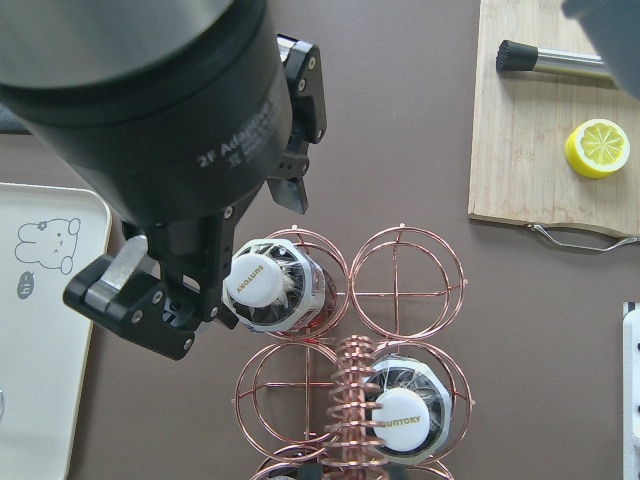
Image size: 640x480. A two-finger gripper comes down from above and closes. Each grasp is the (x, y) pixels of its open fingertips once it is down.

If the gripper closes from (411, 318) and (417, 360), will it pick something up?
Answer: Yes

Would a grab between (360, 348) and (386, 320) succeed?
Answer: Yes

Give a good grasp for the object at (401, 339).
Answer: [[352, 345], [407, 314]]

